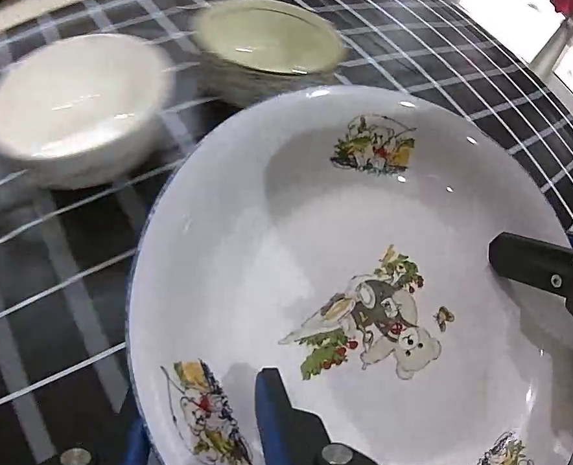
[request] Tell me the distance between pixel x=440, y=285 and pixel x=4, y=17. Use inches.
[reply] 59.8 inches
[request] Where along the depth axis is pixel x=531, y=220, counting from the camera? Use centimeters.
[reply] 15.3 centimeters
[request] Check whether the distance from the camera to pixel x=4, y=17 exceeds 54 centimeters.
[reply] yes
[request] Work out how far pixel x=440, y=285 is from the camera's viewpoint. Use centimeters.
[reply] 15.3 centimeters
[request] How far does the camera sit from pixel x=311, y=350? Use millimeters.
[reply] 131 millimeters
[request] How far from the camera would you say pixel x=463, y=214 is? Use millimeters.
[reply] 165 millimeters
